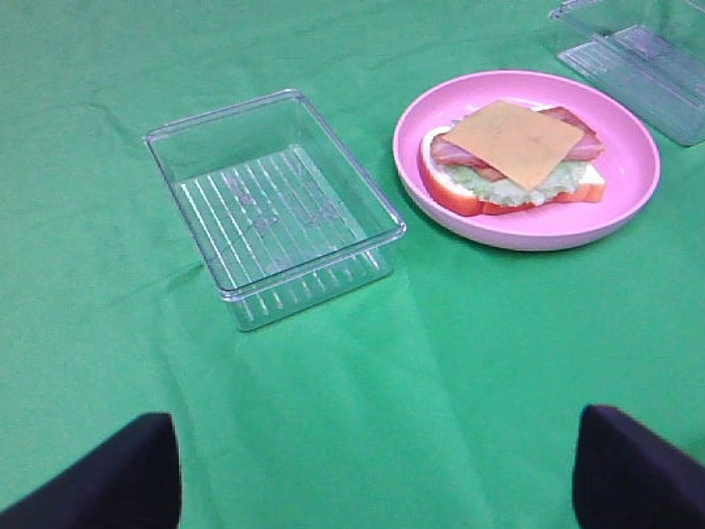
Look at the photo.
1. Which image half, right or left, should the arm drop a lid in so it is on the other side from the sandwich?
left
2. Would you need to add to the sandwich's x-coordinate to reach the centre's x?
no
